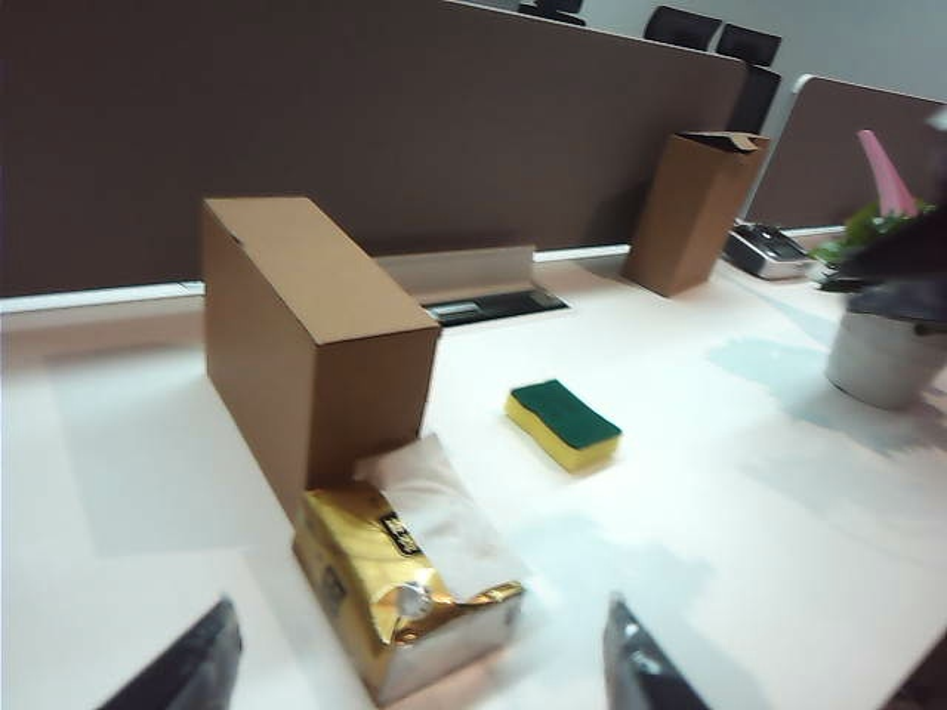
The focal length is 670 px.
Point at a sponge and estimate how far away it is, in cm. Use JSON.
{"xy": [564, 422], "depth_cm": 65.9}
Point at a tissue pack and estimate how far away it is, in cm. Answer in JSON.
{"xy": [400, 592], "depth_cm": 40.1}
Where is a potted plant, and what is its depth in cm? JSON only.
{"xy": [888, 357], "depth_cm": 86.6}
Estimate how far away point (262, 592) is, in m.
0.453
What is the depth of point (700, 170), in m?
1.010
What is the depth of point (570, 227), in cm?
106.8
